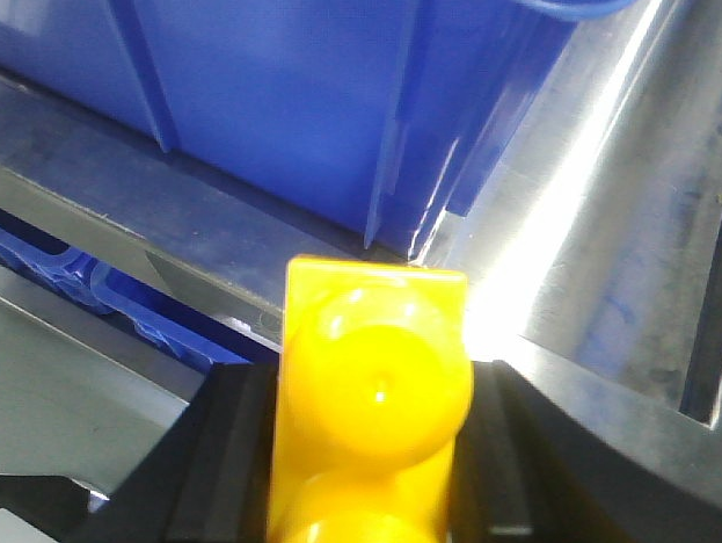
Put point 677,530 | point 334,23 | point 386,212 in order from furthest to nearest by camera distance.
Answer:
point 386,212 > point 334,23 > point 677,530

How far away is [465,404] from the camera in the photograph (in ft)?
0.30

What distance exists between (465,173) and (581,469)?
0.519ft

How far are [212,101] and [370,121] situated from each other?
0.231ft

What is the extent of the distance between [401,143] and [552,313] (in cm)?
11.7

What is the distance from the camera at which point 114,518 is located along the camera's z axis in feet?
0.24

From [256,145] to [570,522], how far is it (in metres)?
0.19

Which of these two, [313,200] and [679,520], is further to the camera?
[313,200]

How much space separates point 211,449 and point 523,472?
0.05 metres

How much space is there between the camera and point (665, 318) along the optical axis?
261 mm

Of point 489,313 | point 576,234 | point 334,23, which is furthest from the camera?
point 576,234

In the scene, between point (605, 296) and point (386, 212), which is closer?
point (386, 212)

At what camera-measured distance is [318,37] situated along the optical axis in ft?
0.55

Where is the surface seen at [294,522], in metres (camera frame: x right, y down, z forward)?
(-0.010, 0.039, 0.091)

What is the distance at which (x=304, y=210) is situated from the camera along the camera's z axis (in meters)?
0.26

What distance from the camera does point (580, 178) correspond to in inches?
11.65

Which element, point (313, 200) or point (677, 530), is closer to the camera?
point (677, 530)

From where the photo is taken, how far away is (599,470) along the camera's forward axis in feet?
0.26

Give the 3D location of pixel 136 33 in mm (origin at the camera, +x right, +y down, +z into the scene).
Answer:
(-80, -85, 202)

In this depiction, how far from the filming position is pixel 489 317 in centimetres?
25.5

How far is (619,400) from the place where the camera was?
22.3 centimetres

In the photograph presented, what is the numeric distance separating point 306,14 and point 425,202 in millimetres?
84

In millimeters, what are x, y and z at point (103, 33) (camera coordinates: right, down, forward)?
(-96, -89, 213)
